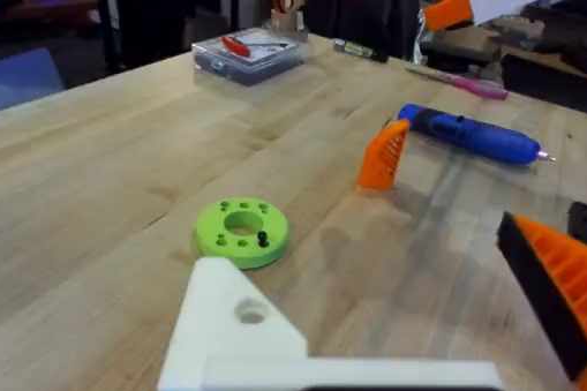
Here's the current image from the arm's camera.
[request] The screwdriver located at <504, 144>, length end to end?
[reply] 249 mm
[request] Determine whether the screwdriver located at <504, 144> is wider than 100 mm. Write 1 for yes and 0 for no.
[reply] 0
